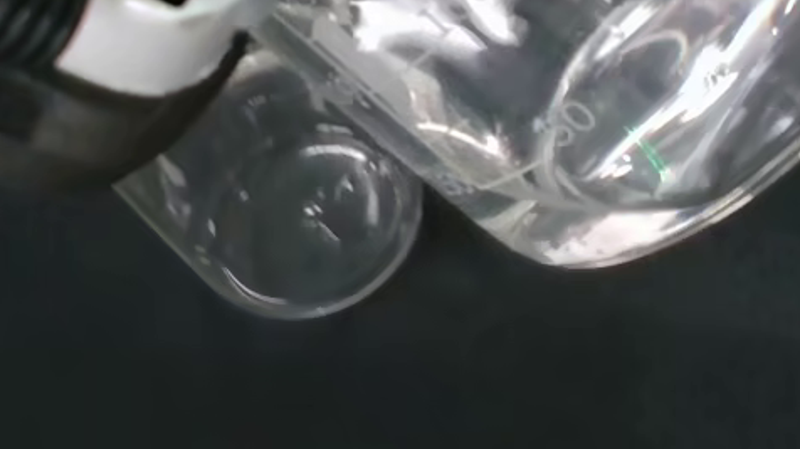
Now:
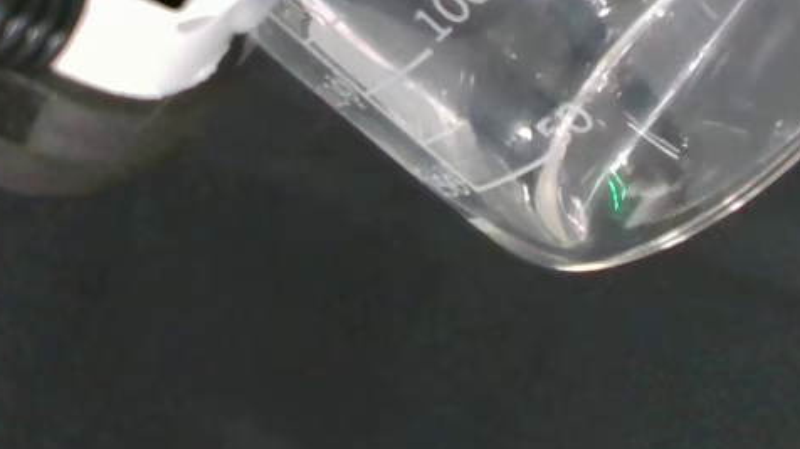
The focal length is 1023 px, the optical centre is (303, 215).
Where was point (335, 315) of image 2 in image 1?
out of view
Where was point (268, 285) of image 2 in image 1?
out of view
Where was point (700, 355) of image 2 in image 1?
out of view
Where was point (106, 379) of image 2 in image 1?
out of view
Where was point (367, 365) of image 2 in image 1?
out of view
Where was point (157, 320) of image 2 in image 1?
out of view
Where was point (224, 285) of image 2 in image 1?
out of view
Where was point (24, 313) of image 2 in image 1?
out of view
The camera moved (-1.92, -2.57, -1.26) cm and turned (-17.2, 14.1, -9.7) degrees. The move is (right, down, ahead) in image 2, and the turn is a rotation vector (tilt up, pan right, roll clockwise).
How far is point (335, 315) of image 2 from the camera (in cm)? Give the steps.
Match in image 1: out of view, so can't triangulate
Depth ≈ 24.8 cm
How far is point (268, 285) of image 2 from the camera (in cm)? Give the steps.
Match in image 1: out of view, so can't triangulate
Depth ≈ 25.0 cm
